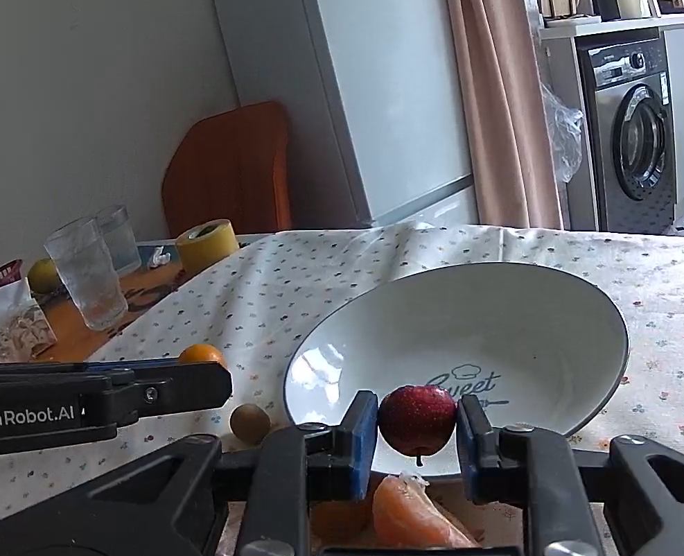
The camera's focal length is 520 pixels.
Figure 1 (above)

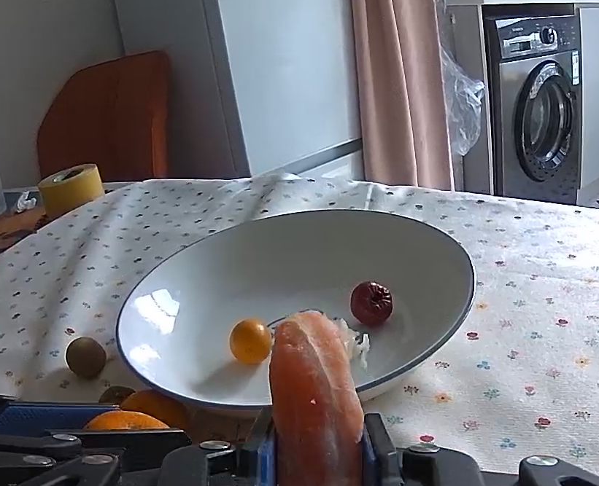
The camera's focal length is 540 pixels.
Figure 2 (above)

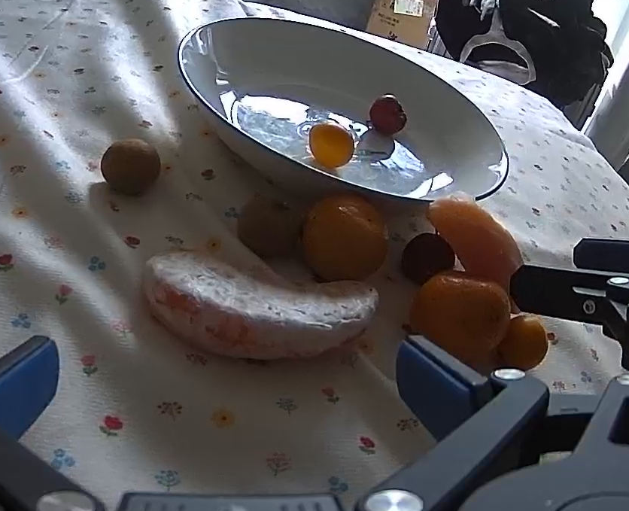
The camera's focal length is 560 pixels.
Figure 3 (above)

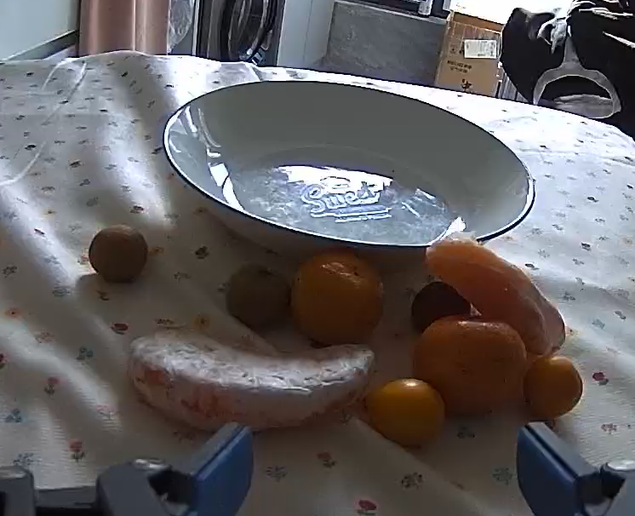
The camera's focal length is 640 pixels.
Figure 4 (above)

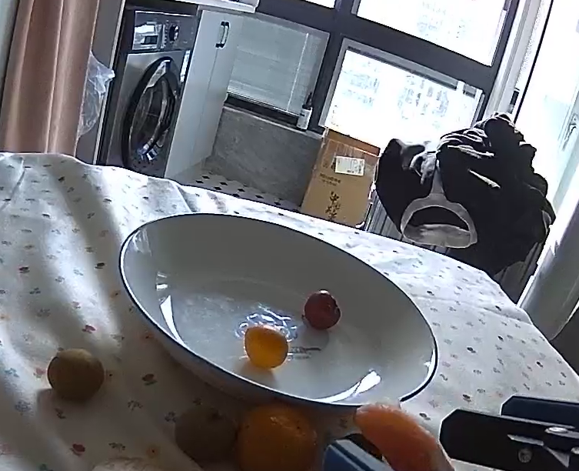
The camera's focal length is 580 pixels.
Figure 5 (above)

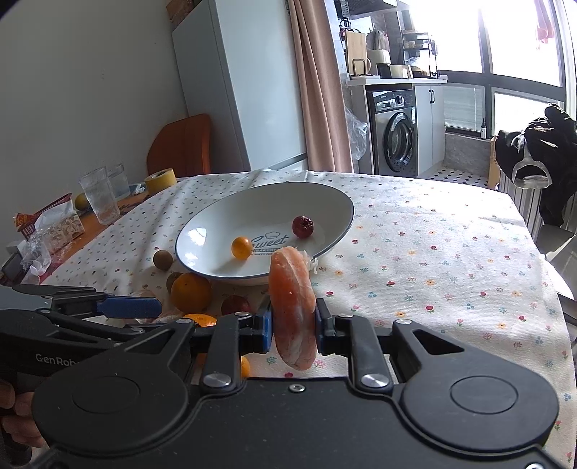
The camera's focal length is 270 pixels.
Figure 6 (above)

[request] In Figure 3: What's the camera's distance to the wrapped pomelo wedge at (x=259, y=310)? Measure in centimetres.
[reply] That's 19.6 centimetres.
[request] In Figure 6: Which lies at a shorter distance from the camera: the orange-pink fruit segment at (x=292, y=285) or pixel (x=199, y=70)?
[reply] Closer: the orange-pink fruit segment at (x=292, y=285)
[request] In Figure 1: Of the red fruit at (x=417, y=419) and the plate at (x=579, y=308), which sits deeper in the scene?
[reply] It's the plate.
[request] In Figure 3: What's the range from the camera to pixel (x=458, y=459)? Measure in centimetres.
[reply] The depth is 7.4 centimetres.
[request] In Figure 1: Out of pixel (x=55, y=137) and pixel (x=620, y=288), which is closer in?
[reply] Pixel (x=620, y=288), I think.
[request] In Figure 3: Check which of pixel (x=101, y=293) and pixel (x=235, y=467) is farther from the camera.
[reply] Pixel (x=101, y=293) is deeper.
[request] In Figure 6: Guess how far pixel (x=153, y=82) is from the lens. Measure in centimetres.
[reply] Close to 110.9 centimetres.
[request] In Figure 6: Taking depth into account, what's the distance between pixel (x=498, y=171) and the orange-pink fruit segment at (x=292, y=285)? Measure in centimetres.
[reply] About 236.6 centimetres apart.
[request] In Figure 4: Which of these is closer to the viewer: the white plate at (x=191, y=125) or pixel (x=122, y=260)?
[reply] I'd say pixel (x=122, y=260).
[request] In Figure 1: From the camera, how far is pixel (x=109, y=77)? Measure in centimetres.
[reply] Roughly 123.9 centimetres.
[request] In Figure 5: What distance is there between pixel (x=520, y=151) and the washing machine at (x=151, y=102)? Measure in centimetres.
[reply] Approximately 122.0 centimetres.
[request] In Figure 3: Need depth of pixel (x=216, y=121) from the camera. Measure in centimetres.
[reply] The depth is 25.5 centimetres.
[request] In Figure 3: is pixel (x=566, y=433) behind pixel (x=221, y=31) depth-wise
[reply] No
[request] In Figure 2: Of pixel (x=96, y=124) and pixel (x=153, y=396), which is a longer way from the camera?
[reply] Pixel (x=96, y=124) is more distant.
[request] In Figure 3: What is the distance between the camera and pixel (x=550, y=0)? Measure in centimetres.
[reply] Roughly 110.6 centimetres from the viewpoint.
